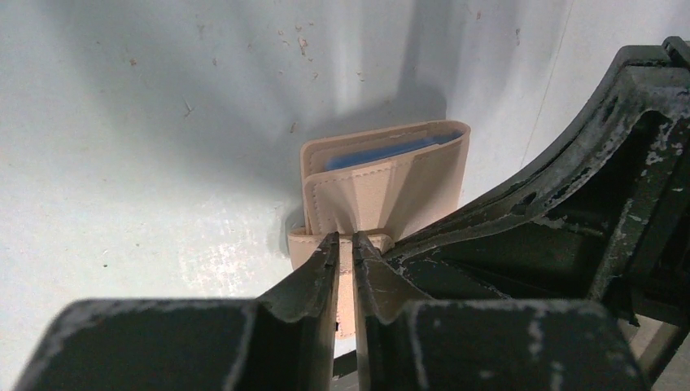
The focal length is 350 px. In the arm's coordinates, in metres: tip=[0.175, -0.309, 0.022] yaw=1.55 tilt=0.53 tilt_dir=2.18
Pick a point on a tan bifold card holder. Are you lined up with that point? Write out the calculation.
Tan bifold card holder: pixel (386, 195)
Going straight down, the gripper lands at: (329, 220)
Offset right in the image ≈ 0.020 m
Offset up in the image ≈ 0.016 m
Image right, in the arm's axes = (cos(yaw), sin(yaw)) = (cos(1.55), sin(1.55)) = (0.021, 1.000)
Image up, in the arm's axes = (-sin(yaw), cos(yaw)) = (-1.000, 0.021)
Move = offset right × image right + offset up × image up = 0.020 × (0.021, 1.000) + 0.016 × (-1.000, 0.021) = (-0.016, 0.020) m
New position = tip + move = (0.175, -0.309) + (-0.016, 0.020) = (0.159, -0.289) m
Distance to move = √((-0.016)² + 0.020²) = 0.026 m
Lined up (within 0.02 m)? 0.026 ≥ 0.02, so no
